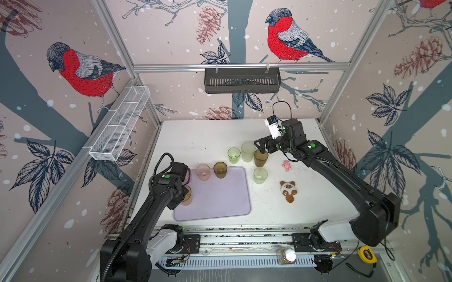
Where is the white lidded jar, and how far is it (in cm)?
(288, 254), 62.4 cm
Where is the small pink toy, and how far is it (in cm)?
(286, 164), 97.5 cm
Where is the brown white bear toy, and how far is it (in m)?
(289, 189), 0.876 m
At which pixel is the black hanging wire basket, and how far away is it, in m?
(217, 80), 0.953 m
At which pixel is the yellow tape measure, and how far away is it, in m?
(365, 253), 0.700 m
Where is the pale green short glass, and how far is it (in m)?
(260, 174), 0.941 m
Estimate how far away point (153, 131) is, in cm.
123.1
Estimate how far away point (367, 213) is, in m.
0.406
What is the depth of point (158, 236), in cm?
58.1
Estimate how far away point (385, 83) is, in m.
0.727
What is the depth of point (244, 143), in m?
0.966
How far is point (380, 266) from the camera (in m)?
0.708
